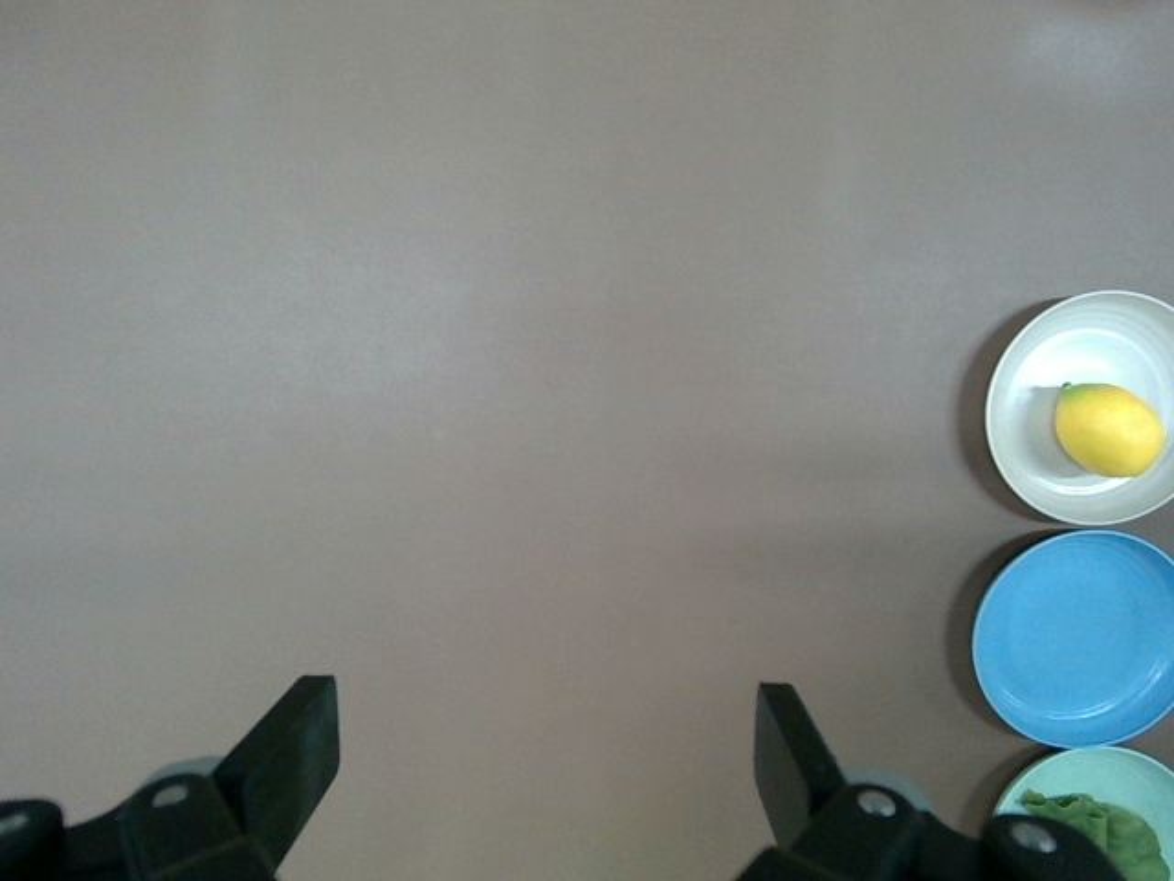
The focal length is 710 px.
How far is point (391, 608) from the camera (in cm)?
62.4
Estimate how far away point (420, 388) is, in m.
0.610
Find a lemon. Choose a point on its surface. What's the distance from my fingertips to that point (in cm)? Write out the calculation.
Where the fingertips would meet: at (548, 717), depth ≈ 16.4 cm
Lemon: at (1108, 432), depth ≈ 56.5 cm
Forward = object depth − fingertip depth = 56.5 − 16.4 = 40.1 cm
Right of the fingertips ≈ 42.4 cm
Down from the fingertips ≈ -7.5 cm
Distance = √(forward² + right² + down²) = √(40.1² + 42.4² + (-7.5)²) = 58.8 cm
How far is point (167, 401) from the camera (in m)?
0.606
